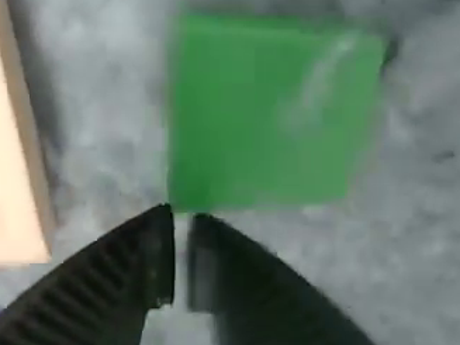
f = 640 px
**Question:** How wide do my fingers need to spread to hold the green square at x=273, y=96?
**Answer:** 3.9 centimeters.

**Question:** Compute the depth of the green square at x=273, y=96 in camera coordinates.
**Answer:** 12.0 centimeters.

